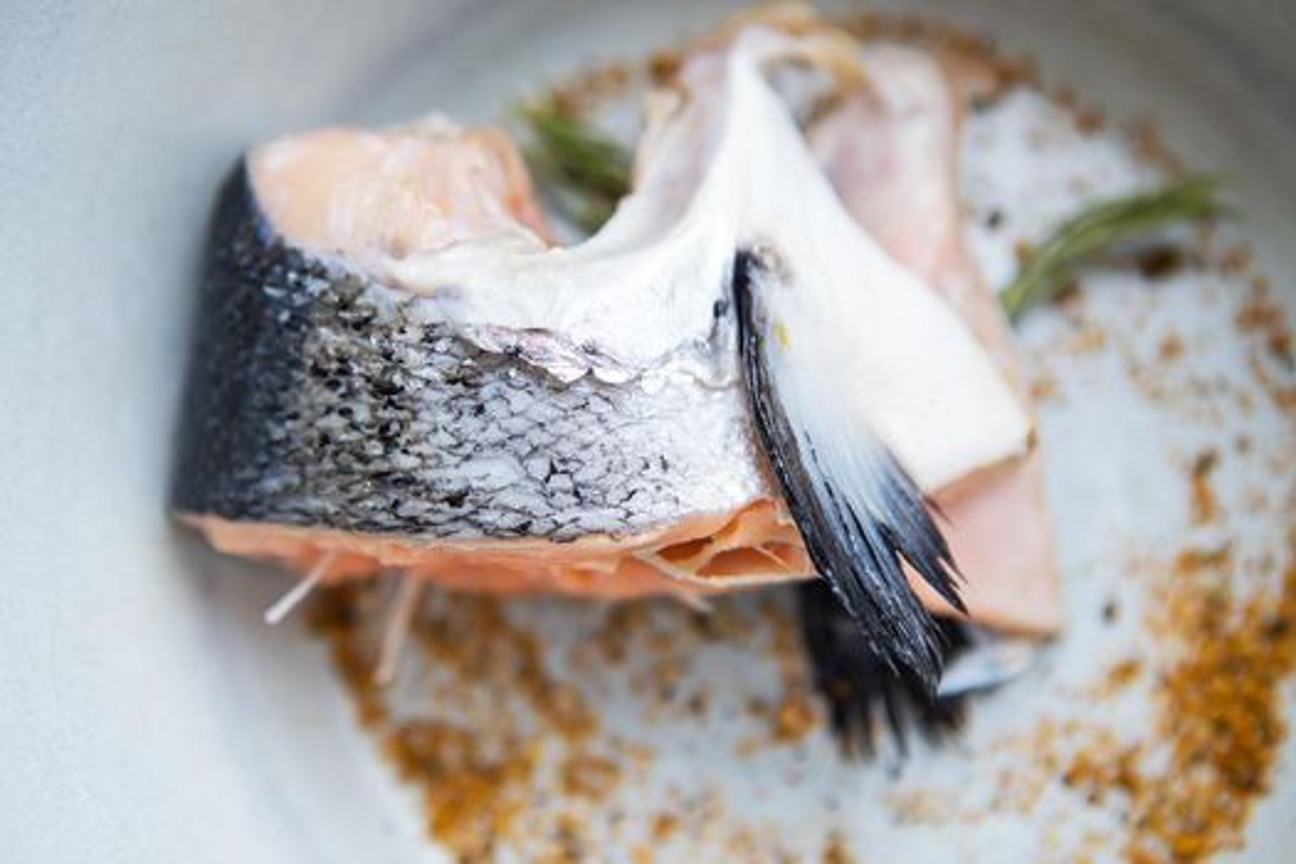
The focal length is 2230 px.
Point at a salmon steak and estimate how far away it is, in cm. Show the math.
Location: (633, 359)
Opposite edges: (196, 344), (1018, 373)
Apparent size = √((1018 − 196)² + (373 − 344)²) = 823 px
True size ≈ 14.0 cm
Depth = focal length × true size ÷ apparent size = 2230 × 14.0 ÷ 823 = 37.9 cm
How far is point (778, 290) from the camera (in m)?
0.380
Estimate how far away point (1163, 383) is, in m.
0.452
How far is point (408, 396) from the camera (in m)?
0.368
